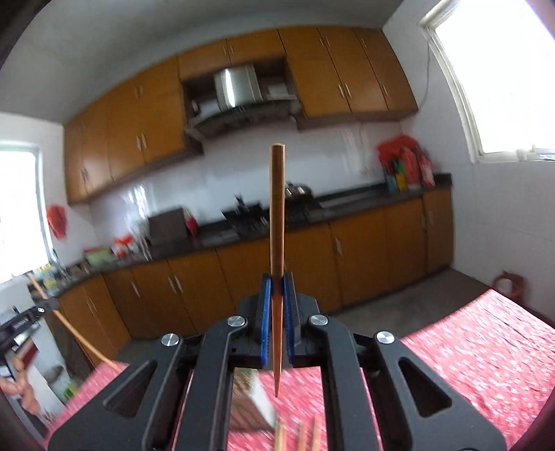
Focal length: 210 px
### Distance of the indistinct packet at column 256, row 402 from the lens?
About 0.22 m.

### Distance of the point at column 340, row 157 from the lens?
About 1.86 m.

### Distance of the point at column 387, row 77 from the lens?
About 1.40 m.

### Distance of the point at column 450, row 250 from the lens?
About 1.44 m.

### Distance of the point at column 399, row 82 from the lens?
About 1.40 m.

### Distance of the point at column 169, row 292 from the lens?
About 1.40 m.

